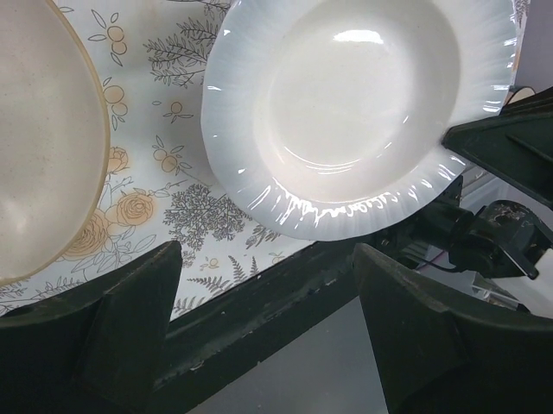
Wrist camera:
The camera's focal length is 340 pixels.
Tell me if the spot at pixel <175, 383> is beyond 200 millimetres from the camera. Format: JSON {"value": true}
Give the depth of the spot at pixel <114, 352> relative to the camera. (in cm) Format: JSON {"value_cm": 8.7}
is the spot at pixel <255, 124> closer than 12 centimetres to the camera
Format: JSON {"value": false}
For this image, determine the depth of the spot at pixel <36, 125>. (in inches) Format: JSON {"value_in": 7.5}
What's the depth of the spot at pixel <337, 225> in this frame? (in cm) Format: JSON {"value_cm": 22.9}
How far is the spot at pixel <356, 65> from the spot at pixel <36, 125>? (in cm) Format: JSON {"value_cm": 18.7}
